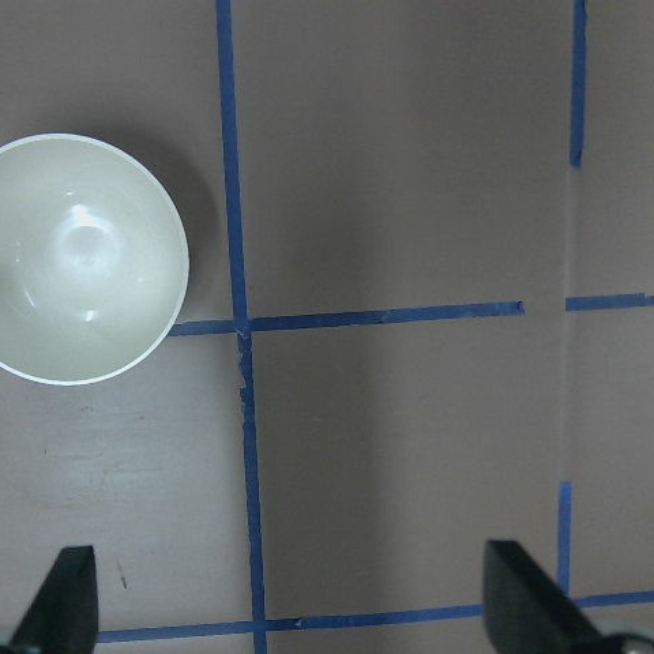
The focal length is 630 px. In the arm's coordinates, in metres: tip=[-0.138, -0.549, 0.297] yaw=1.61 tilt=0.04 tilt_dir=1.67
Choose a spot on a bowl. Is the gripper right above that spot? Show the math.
Bowl: at (61, 245)
Where the gripper would land: (242, 361)
Error right in the image ≈ -0.126 m
Error up in the image ≈ 0.088 m
Image right, in the arm's axes = (cos(yaw), sin(yaw)) = (cos(1.61), sin(1.61)) = (-0.039, 0.999)
Image up, in the arm's axes = (-sin(yaw), cos(yaw)) = (-0.999, -0.039)
Move = error right × image right + error up × image up = -0.126 × (-0.039, 0.999) + 0.088 × (-0.999, -0.039) = (-0.083, -0.129) m
New position = tip + move = (-0.138, -0.549) + (-0.083, -0.129) = (-0.221, -0.678) m
Length of the move = √((-0.083)² + (-0.129)²) = 0.153 m
Lined up (within 0.02 m)? 0.153 ≥ 0.02, so no
